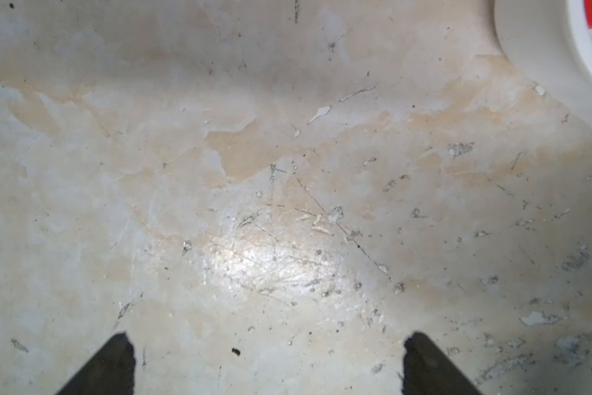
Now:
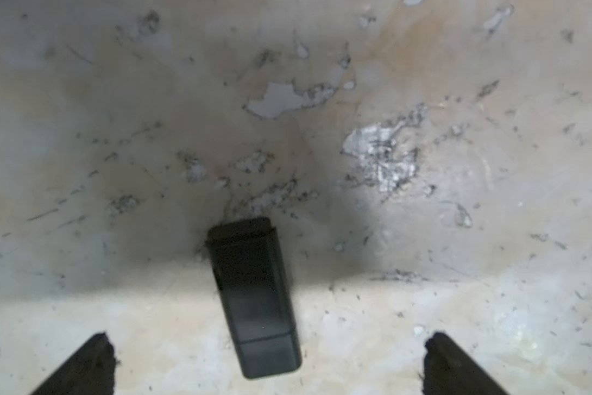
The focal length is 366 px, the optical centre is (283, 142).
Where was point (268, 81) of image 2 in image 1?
[538, 309]
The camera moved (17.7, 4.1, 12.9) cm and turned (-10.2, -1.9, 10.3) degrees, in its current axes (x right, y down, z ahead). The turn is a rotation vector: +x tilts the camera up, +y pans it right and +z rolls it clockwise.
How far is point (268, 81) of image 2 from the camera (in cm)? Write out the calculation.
Match in image 1: (538, 309)
Lens distortion: small, but non-square pixels can throw off triangulation
Depth: about 9.7 cm
